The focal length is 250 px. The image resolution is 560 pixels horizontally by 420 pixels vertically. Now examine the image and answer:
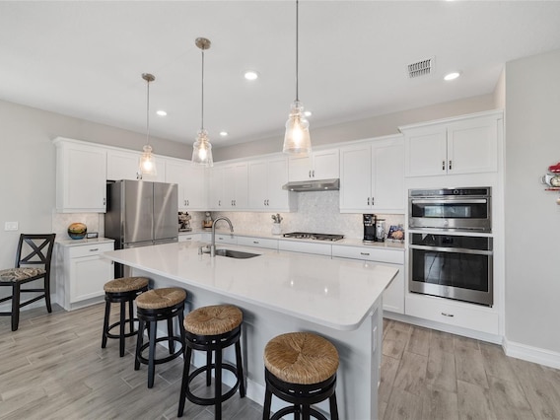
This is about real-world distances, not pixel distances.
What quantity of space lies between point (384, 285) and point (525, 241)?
1874mm

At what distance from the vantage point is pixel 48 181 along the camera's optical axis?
12.0ft

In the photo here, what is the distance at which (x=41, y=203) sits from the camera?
11.8 ft

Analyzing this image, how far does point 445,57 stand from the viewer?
7.77ft

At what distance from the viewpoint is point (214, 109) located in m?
3.60

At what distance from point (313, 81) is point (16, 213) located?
13.9 feet

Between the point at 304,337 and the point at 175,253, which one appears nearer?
the point at 304,337

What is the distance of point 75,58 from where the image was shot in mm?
2332

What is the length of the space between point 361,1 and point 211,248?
7.42ft

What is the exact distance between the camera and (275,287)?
4.90ft

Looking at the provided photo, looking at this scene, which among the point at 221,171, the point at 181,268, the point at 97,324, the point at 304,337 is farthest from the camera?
the point at 221,171

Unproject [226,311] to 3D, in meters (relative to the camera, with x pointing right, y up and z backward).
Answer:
(-0.38, -0.71, -1.78)

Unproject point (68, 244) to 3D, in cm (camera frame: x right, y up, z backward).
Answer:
(-289, -47, -343)

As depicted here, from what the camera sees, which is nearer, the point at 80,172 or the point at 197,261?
the point at 197,261

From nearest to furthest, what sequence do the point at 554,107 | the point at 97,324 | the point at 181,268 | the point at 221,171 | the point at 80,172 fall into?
1. the point at 181,268
2. the point at 554,107
3. the point at 97,324
4. the point at 80,172
5. the point at 221,171

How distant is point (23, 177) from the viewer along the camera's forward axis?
11.3 ft

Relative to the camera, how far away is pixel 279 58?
7.76 feet

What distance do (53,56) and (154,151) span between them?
109 inches

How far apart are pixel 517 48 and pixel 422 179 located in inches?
53.9

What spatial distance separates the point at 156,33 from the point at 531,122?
3.40m

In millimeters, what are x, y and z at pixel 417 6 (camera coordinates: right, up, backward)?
(949, 1407, -1766)

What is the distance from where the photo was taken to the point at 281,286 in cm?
151
